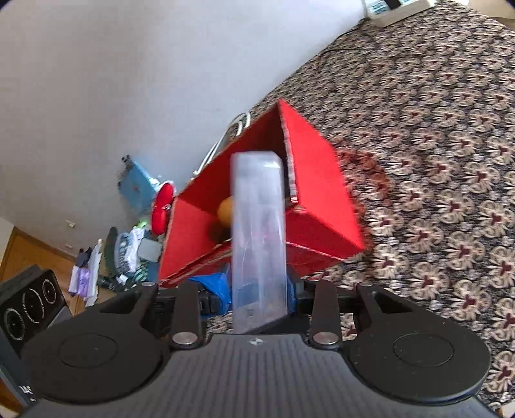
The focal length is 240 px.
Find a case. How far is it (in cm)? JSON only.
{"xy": [259, 231], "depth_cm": 10.7}
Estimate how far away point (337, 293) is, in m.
0.08
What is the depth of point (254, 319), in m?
0.10
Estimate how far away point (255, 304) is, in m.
0.10
